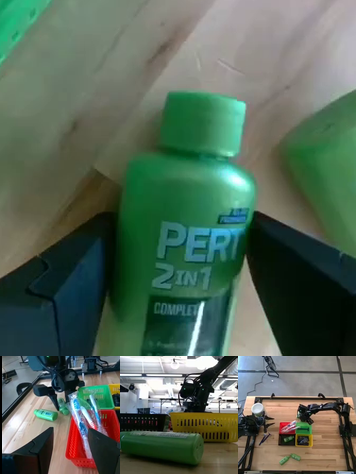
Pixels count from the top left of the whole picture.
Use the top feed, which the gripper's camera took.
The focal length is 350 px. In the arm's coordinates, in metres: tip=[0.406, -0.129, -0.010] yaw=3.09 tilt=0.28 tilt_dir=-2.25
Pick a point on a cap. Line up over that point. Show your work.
Cap: at (204, 122)
Spot straight below the gripper: (183, 223)
Error right in the picture ≈ -0.001 m
Error up in the picture ≈ 0.032 m
Picture right, in the arm's axes = (cos(yaw), sin(yaw)) = (cos(3.09), sin(3.09)) = (-0.999, 0.052)
Picture up, in the arm's axes = (-sin(yaw), cos(yaw)) = (-0.052, -0.999)
Move = error right · picture right + error up · picture up = -0.001 · (-0.999, 0.052) + 0.032 · (-0.052, -0.999) = (-0.001, -0.032) m
Target = tip + move = (0.406, -0.129) + (-0.001, -0.032) = (0.405, -0.161) m
Distance to move = √((-0.001)² + (-0.032)²) = 0.032 m
Lined up before the move (within 0.02 m)? 0.032 ≥ 0.02, so no
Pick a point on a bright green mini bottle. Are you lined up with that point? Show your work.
Bright green mini bottle: at (191, 229)
Spot straight below the gripper: (183, 223)
Error right in the picture ≈ -0.005 m (measured in the arm's xy plane; from this camera angle, the point appears right of the landing spot)
Error up in the picture ≈ 0.007 m
Picture right, in the arm's axes = (cos(yaw), sin(yaw)) = (cos(3.09), sin(3.09)) = (-0.999, 0.052)
Picture up, in the arm's axes = (-sin(yaw), cos(yaw)) = (-0.052, -0.999)
Move = error right · picture right + error up · picture up = -0.005 · (-0.999, 0.052) + 0.007 · (-0.052, -0.999) = (0.005, -0.007) m
Target = tip + move = (0.406, -0.129) + (0.005, -0.007) = (0.411, -0.136) m
Distance to move = √(0.005² + (-0.007)²) = 0.009 m
Lined up (within 0.02 m)? 0.009 < 0.02, so yes
